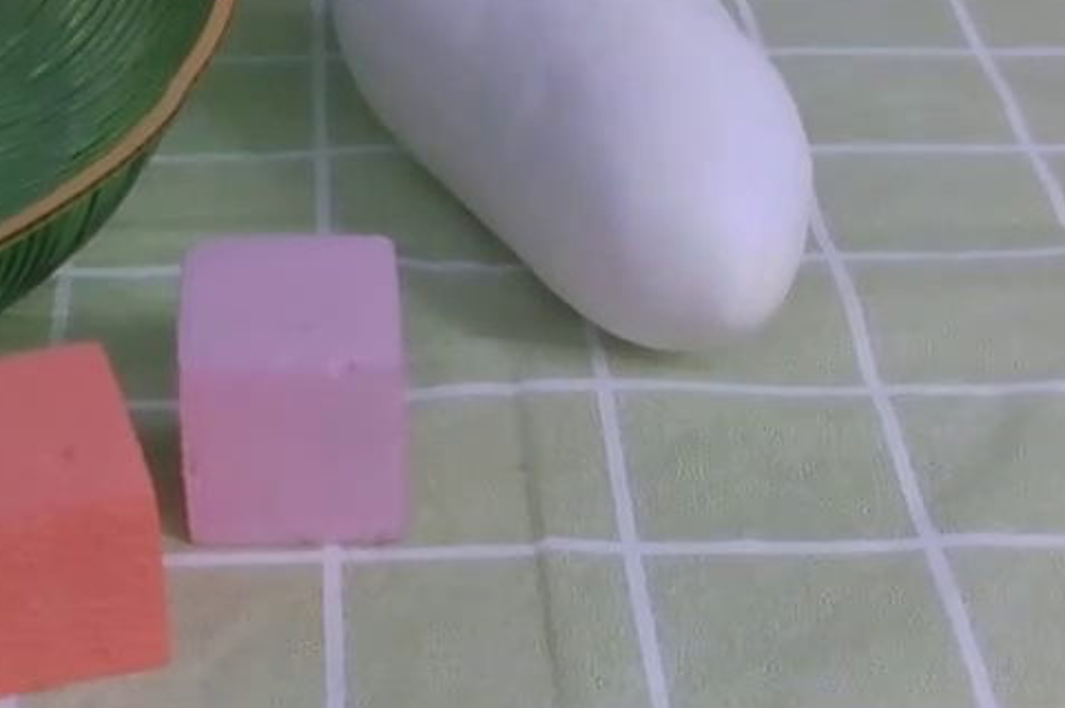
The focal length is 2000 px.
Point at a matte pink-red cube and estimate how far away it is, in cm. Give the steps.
Pixel: (293, 315)
Opposite edges: (287, 237), (299, 545)
Span in the image = √((299 − 287)² + (545 − 237)²) = 308 px
True span ≈ 4.8 cm
Depth = focal length × true span ÷ span in the image = 2000 × 4.8 ÷ 308 = 31.2 cm
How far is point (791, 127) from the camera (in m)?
0.33
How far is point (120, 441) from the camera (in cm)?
28.0
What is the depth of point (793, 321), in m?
0.36
